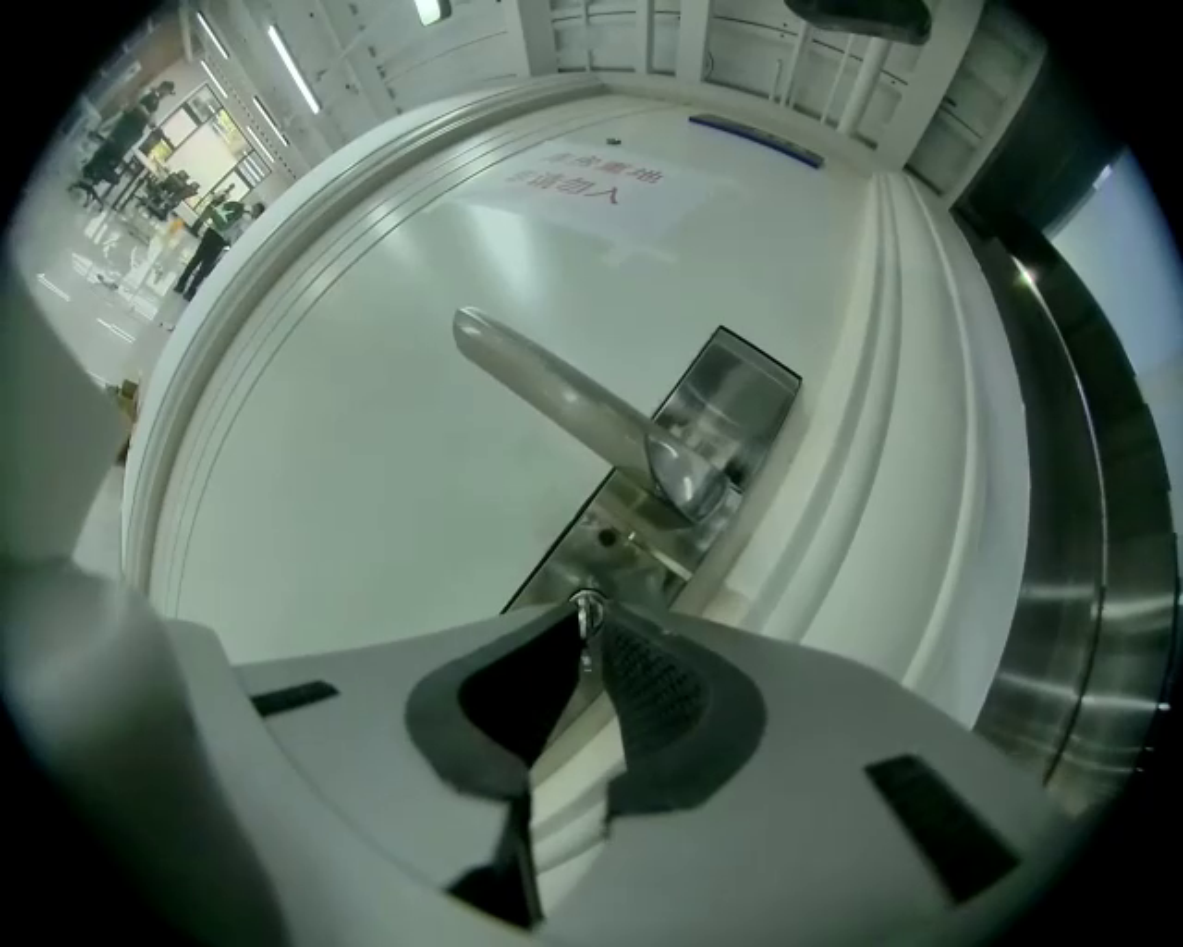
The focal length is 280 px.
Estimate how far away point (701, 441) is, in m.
0.148
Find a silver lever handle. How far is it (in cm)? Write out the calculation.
Position in the image: (655, 459)
Opposite edges: (570, 433), (602, 386)
Size in pixels = √((602 − 570)² + (433 − 386)²) = 57 px
Actual size ≈ 2.3 cm
Distance from the camera = focal length × actual size / size in pixels = 280 × 2.3 / 57 = 11.3 cm
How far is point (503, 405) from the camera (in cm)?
17.0
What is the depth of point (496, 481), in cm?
15.7
